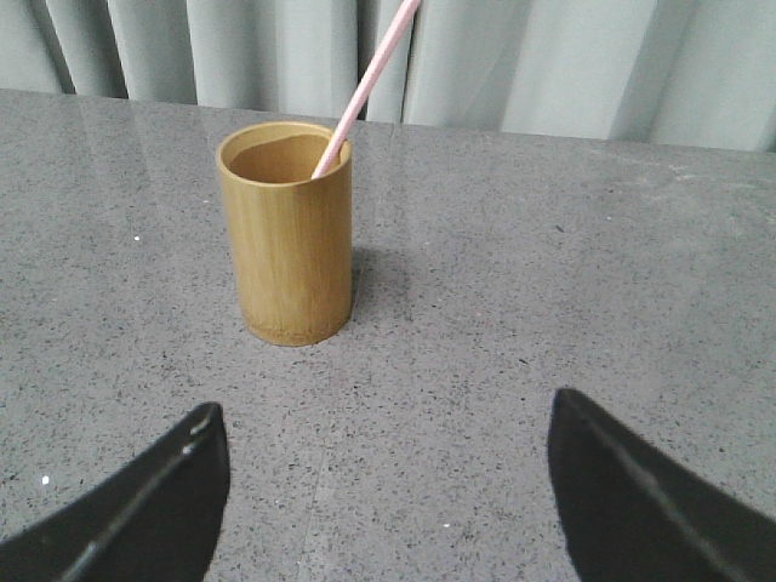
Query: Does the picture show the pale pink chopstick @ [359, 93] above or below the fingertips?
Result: above
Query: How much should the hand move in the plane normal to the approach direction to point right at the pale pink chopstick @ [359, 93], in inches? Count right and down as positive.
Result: (-0.8, -1.9)
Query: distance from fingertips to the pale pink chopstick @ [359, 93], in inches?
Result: 11.1
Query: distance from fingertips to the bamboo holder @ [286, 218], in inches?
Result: 9.4
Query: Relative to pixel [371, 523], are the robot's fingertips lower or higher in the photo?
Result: higher
